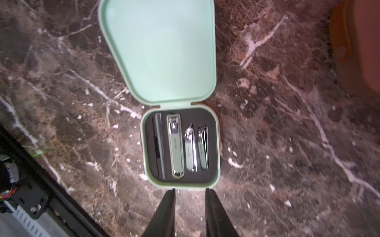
<question>What is the separation between the fingertips and the mint green case at (213, 180)? Report lengths in m.</question>
<answer>I estimate 0.09 metres.</answer>
